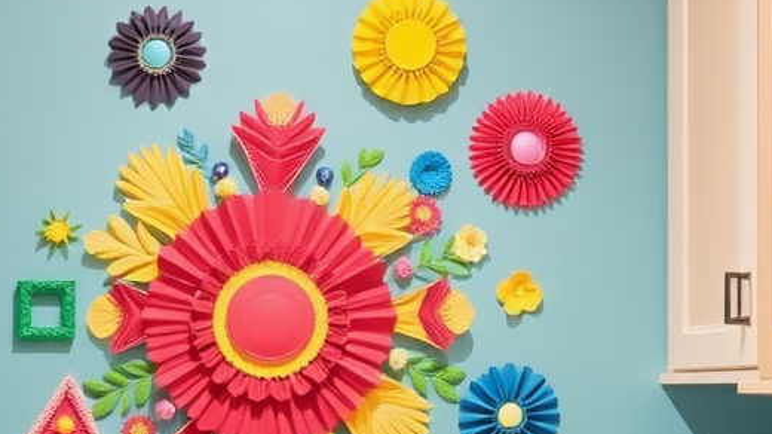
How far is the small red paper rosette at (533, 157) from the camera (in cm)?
324.4
